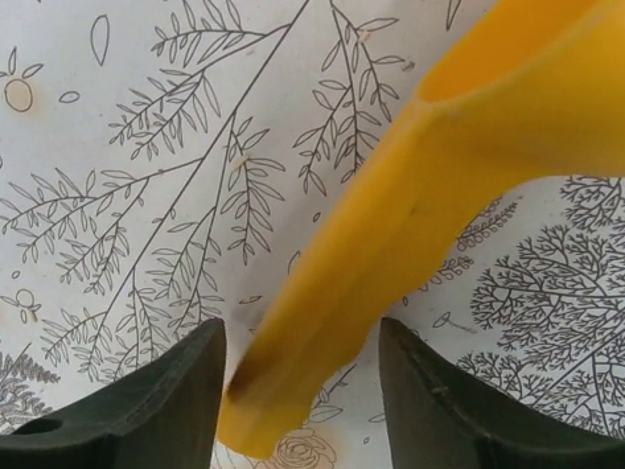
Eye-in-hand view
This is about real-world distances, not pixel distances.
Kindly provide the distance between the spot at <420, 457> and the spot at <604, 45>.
7.5 centimeters
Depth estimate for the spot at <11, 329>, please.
17.1 centimeters
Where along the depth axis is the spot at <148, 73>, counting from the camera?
13.2 centimeters
